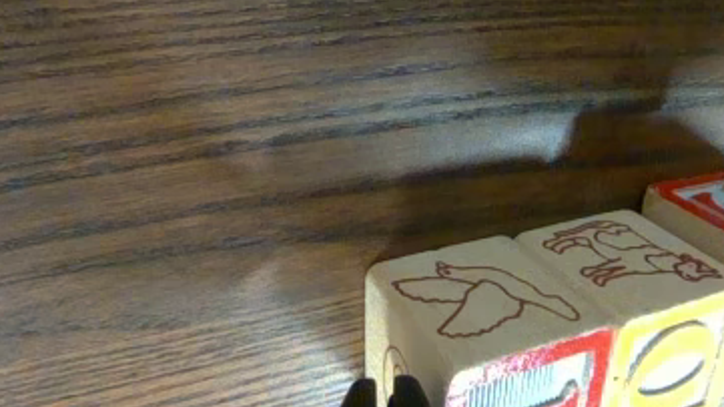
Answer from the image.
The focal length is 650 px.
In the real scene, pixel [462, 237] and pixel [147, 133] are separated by 2 in, point to point.
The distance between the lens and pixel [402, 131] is 4 in.
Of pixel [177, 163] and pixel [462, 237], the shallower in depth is pixel [177, 163].
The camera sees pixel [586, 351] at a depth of 4 in.
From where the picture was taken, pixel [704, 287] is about 4 in away.
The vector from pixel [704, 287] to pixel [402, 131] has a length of 2 in.
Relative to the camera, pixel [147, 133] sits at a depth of 4 in.
